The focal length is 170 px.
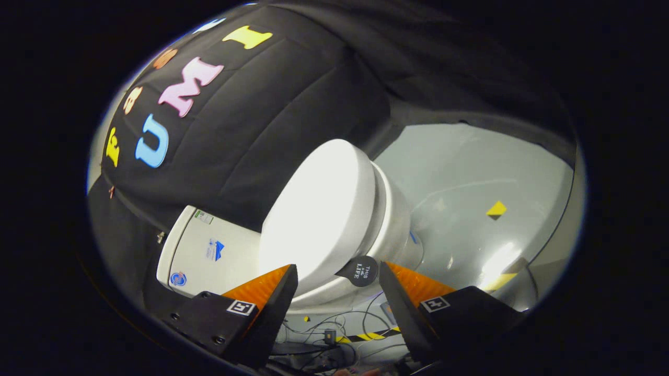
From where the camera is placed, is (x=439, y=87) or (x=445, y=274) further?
(x=439, y=87)

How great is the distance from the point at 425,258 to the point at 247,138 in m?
0.92

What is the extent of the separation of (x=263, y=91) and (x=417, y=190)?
0.84 metres

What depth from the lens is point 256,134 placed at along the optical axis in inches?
27.20

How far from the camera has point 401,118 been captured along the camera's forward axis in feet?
2.98

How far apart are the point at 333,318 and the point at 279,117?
101.9 cm

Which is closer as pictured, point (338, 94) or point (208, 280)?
point (208, 280)

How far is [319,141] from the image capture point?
0.82 metres

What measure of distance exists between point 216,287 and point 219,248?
0.14 m

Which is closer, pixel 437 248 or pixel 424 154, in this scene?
pixel 437 248

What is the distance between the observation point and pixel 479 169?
1.567ft

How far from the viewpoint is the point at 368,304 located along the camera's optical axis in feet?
1.52

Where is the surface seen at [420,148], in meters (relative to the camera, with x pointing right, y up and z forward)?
(0.399, 0.260, 0.741)

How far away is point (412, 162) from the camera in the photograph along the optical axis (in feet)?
2.42

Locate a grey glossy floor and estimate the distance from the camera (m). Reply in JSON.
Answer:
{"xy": [470, 172], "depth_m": 0.502}

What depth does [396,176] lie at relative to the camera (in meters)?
0.77

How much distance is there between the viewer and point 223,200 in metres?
0.80

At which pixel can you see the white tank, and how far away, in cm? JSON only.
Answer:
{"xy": [209, 250], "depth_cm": 34.1}

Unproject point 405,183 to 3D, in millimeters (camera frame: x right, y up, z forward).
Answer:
(291, 57, 709)
